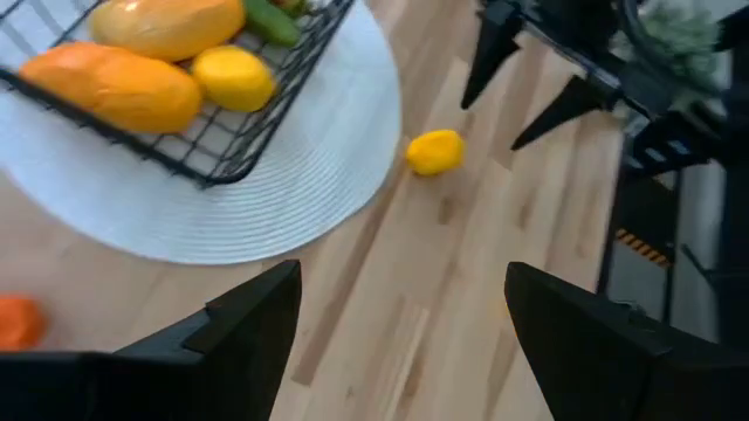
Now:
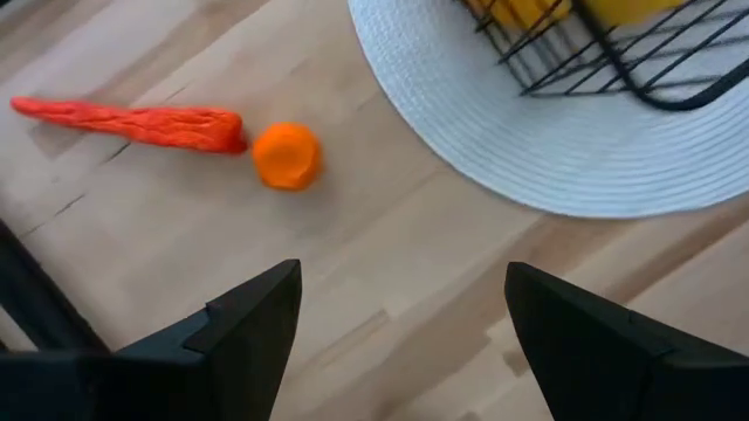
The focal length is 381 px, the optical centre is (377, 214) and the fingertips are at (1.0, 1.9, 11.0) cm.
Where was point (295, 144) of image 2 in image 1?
[1, 313]
